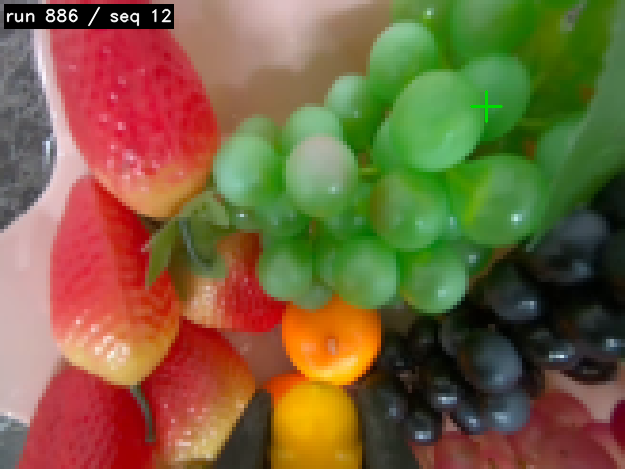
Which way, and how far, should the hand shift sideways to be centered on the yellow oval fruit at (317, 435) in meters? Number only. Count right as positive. +0.001
